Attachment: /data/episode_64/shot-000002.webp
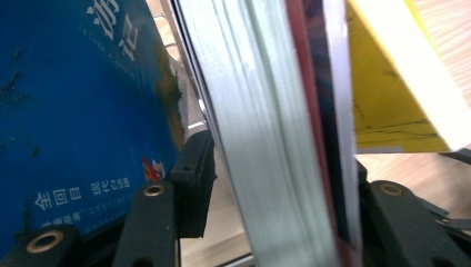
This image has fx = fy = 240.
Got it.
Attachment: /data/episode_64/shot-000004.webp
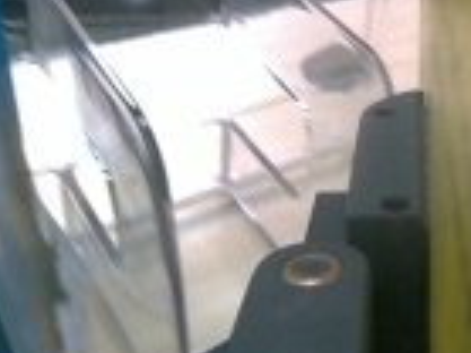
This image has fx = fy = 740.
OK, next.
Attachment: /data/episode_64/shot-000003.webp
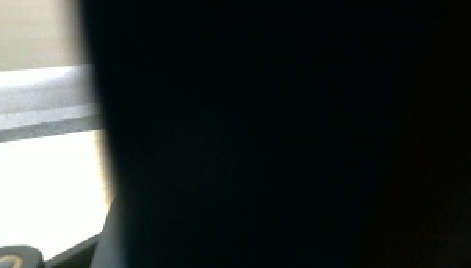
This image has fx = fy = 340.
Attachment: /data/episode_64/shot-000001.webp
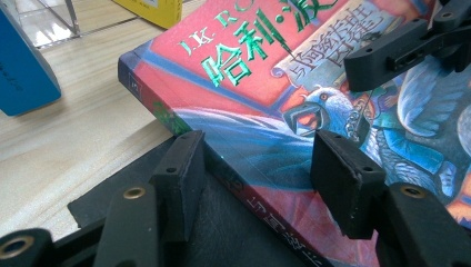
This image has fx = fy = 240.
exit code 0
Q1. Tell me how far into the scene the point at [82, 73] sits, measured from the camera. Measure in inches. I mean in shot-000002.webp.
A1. 3.9 inches

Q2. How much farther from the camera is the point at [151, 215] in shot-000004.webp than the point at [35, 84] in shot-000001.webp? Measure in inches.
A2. 3.6 inches

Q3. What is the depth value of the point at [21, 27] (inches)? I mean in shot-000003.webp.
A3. 44.3 inches

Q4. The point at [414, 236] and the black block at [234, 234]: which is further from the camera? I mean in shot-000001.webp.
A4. the black block at [234, 234]

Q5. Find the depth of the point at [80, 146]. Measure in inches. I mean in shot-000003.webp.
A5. 14.2 inches

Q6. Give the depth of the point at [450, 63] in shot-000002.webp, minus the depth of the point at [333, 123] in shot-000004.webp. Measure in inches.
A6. 3.0 inches

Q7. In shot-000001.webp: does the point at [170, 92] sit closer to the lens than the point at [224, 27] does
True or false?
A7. true

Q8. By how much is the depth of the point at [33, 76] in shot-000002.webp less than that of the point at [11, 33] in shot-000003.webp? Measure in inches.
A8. 41.3 inches

